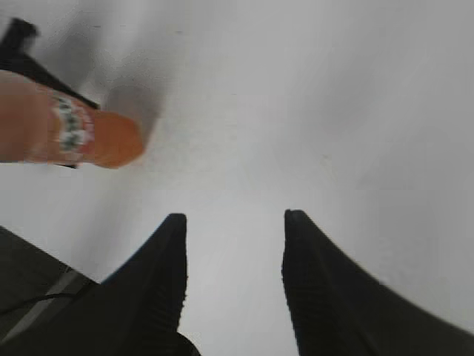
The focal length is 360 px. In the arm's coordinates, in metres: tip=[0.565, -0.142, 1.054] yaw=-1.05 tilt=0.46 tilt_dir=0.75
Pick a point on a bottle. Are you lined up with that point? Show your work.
Bottle: pixel (74, 133)
Spot straight below the gripper: (259, 193)
Offset right in the picture ≈ -0.143 m
Offset up in the picture ≈ 0.054 m
Picture right, in the arm's axes = (cos(yaw), sin(yaw)) = (cos(-1.05), sin(-1.05)) = (0.498, -0.867)
Picture up, in the arm's axes = (-sin(yaw), cos(yaw)) = (0.867, 0.498)
Move = offset right × picture right + offset up × picture up = -0.143 × (0.498, -0.867) + 0.054 × (0.867, 0.498) = (-0.024, 0.151) m
Goal = tip + move = (0.565, -0.142) + (-0.024, 0.151) = (0.541, 0.009) m
Length of the move = √((-0.024)² + 0.151²) = 0.153 m
Lined up (within 0.02 m)? 0.153 ≥ 0.02, so no
